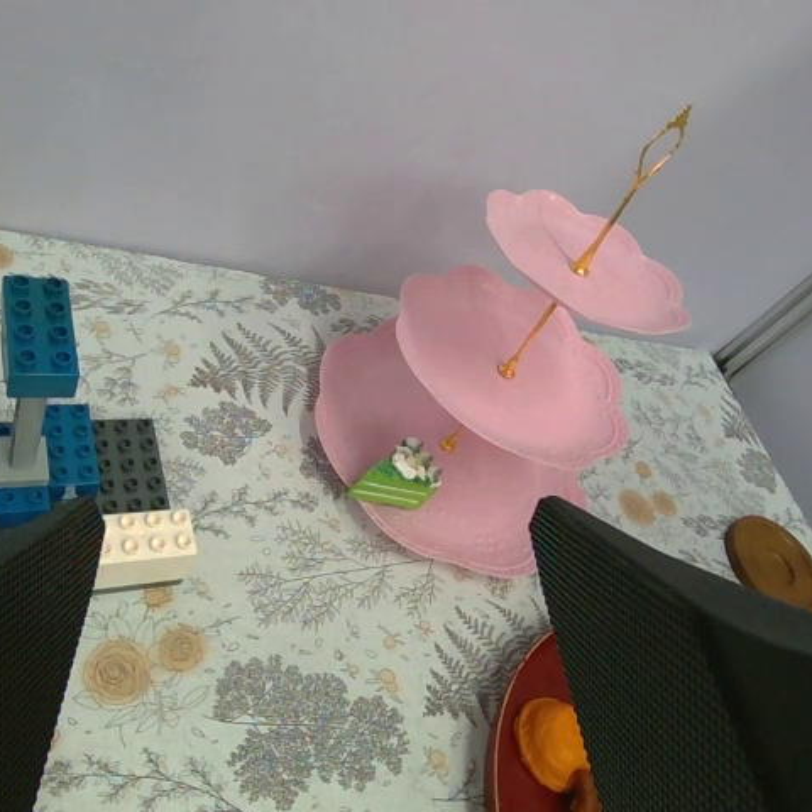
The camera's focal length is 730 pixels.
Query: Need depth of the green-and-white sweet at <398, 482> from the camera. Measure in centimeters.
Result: 54.6 cm.
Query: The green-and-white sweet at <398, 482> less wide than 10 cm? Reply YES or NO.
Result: YES.
